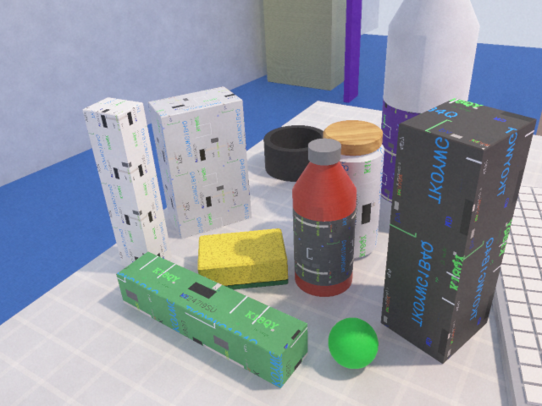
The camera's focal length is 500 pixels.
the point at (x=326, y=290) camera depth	512 mm.
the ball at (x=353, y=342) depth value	414 mm.
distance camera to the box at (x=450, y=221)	372 mm.
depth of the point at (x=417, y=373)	431 mm.
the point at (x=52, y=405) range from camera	418 mm.
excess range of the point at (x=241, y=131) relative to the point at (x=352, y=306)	82 mm.
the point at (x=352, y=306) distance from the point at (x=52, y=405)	287 mm.
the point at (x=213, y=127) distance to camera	566 mm.
